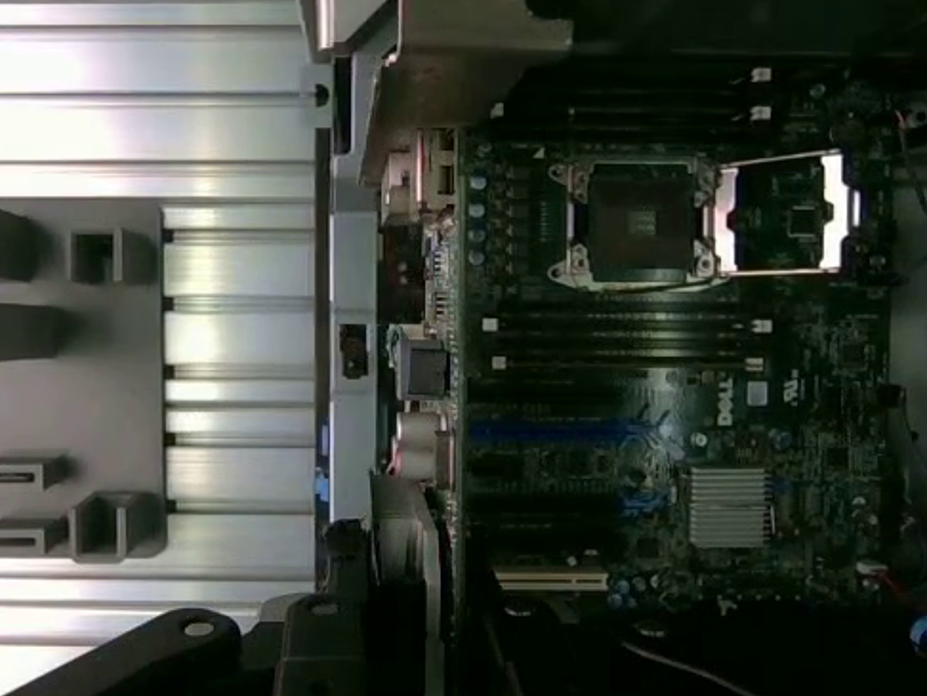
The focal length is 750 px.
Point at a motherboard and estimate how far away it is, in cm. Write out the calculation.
Pixel: (660, 317)
Opposite edges: (653, 149), (671, 607)
Size in the image = √((671 - 653)² + (607 - 149)²) = 458 px
Physical size ≈ 25.6 cm
Depth = focal length × physical size / size in the image = 750 × 25.6 / 458 = 41.9 cm
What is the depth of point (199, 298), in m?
0.438
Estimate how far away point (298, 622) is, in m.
0.104
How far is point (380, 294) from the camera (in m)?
0.276
